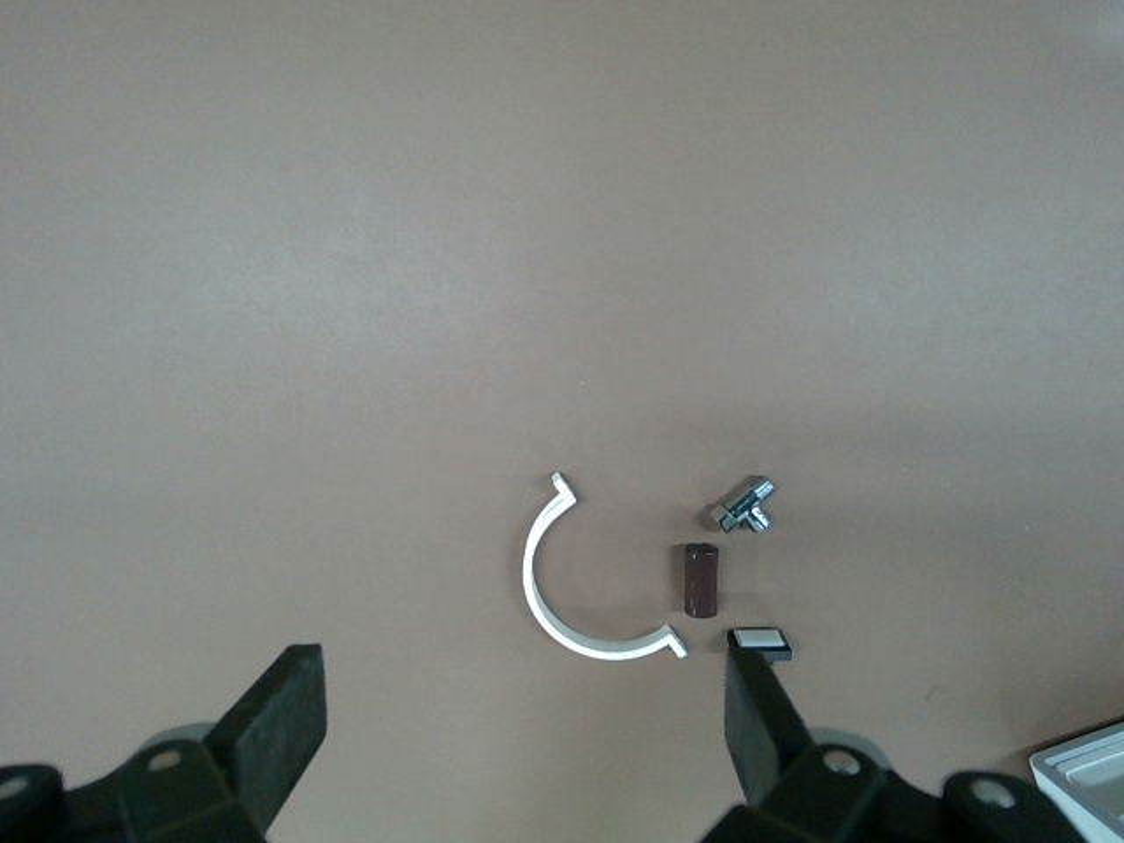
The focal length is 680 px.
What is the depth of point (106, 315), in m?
0.586
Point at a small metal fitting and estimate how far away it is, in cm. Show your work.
Location: (740, 510)
Endpoints: (725, 531), (774, 490)
Apparent size = √((774 - 725)² + (531 - 490)²) = 64 px
Real size ≈ 5.5 cm
Distance from the camera = focal length × real size / apparent size = 680 × 5.5 / 64 = 58.4 cm
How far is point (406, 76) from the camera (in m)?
0.565
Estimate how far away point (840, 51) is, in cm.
56.6
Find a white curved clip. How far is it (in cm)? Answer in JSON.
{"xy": [615, 650], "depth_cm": 61.1}
